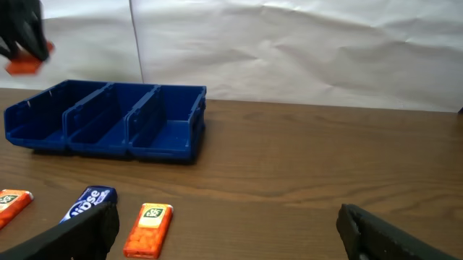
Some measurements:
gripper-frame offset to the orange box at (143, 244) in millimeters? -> Should be 94 mm left, 151 mm down and 89 mm forward.
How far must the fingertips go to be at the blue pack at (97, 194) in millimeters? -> Estimated at 263 mm.
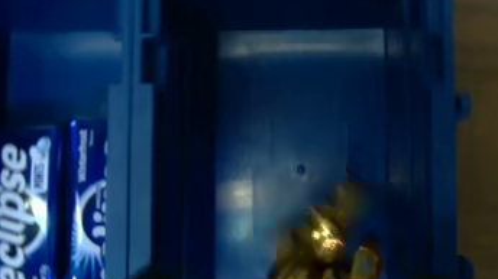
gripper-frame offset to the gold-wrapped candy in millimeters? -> Should be 7 mm right, 72 mm down and 67 mm forward.
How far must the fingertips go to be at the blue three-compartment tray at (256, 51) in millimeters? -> Estimated at 143 mm.
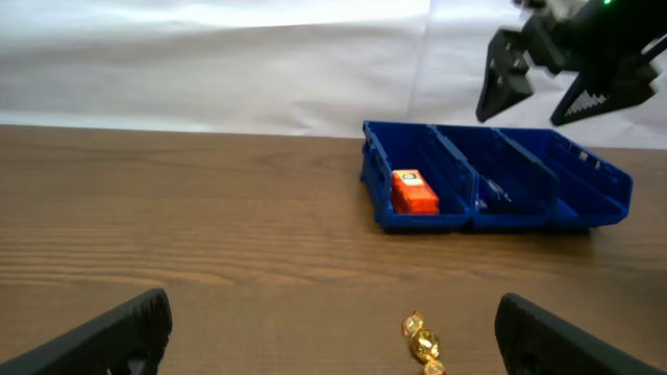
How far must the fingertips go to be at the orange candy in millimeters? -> Estimated at 308 mm.
